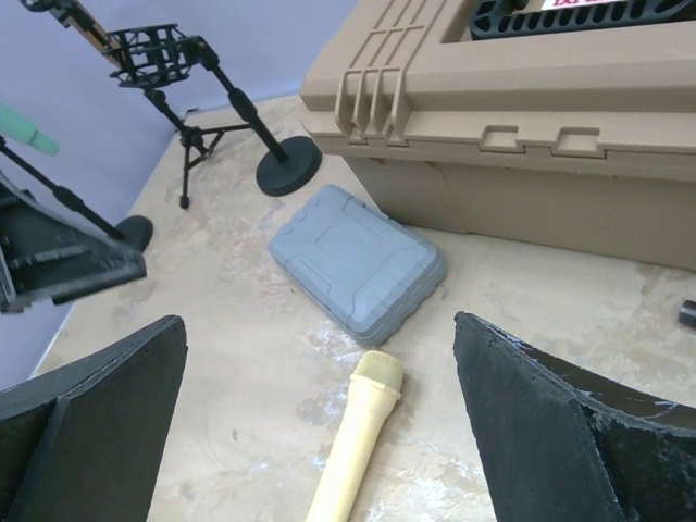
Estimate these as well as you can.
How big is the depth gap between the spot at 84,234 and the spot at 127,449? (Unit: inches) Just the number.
7.7
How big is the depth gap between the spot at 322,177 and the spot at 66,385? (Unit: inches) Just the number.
23.2
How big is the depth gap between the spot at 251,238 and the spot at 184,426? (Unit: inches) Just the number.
5.0
